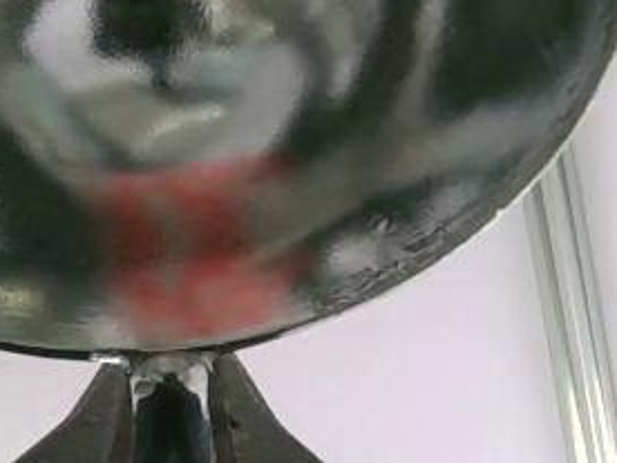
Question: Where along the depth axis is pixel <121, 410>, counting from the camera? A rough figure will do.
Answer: Somewhere near 11 cm.

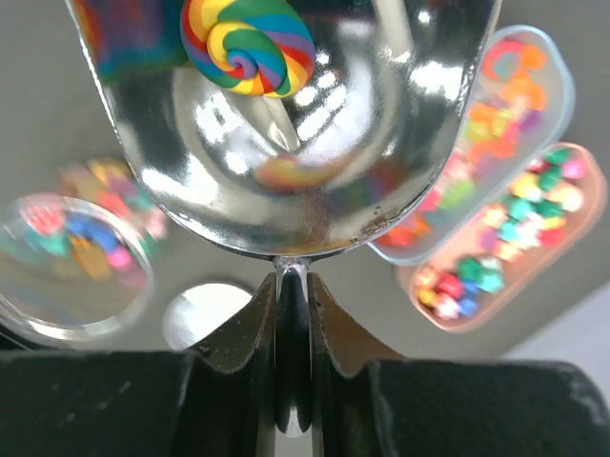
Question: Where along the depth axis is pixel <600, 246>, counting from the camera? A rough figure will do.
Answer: Somewhere near 41 cm.

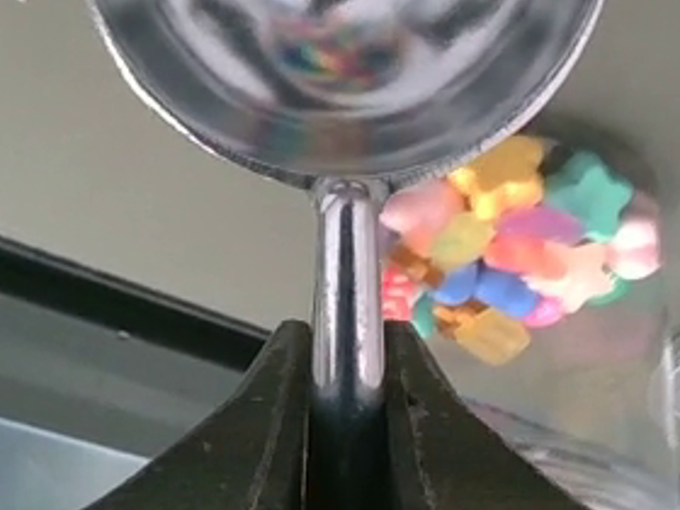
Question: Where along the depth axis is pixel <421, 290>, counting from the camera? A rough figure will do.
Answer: Somewhere near 24 cm.

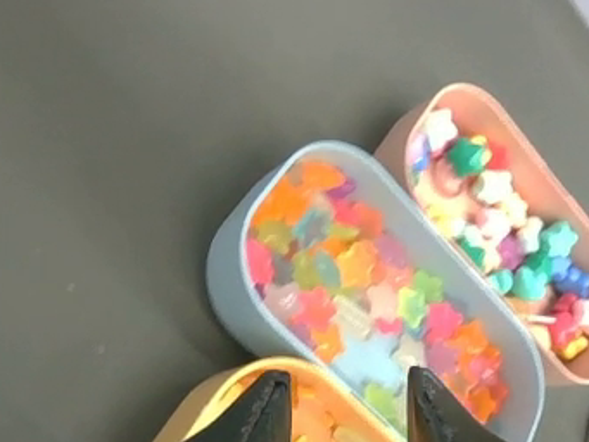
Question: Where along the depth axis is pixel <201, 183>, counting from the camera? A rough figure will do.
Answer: Somewhere near 32 cm.

